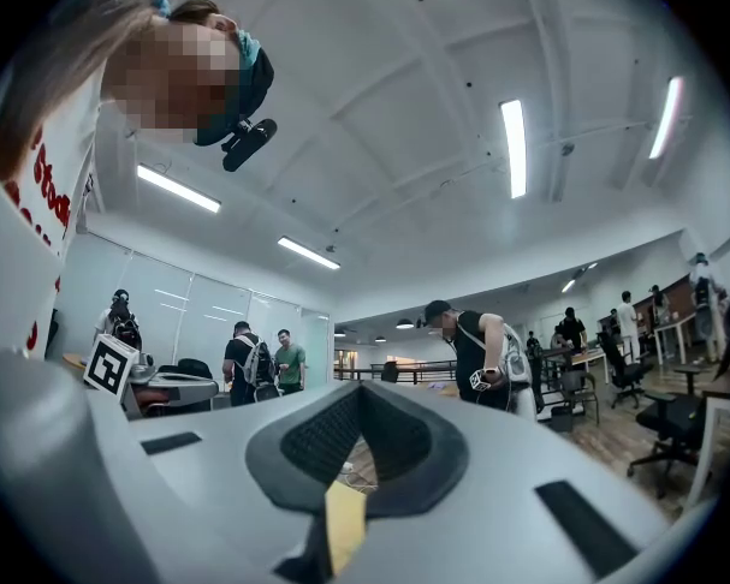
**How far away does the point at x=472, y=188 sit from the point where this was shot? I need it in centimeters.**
I'd estimate 246.3 centimeters.

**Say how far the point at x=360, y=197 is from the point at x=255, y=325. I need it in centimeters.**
Estimated: 286.8 centimeters.

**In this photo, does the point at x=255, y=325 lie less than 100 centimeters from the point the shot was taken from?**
No

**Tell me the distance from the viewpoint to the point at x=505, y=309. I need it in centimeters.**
Close to 495.8 centimeters.

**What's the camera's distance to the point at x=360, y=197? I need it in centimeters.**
Around 284.4 centimeters.

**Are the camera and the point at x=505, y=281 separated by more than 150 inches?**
No

